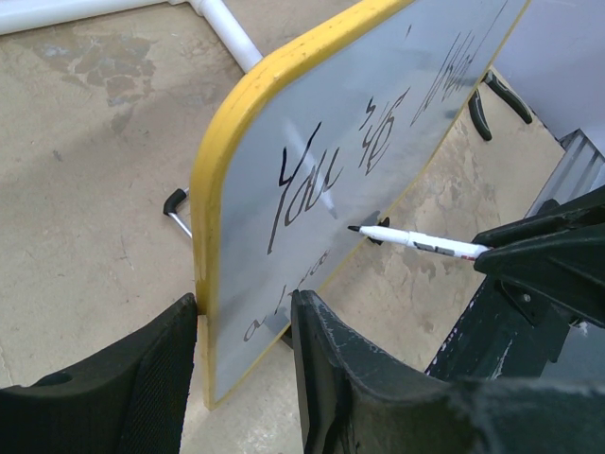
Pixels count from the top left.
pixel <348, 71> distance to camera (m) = 0.111
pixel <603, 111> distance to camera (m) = 0.671
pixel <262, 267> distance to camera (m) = 0.160
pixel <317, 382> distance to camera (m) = 0.093
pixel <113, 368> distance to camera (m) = 0.077
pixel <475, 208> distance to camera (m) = 0.532
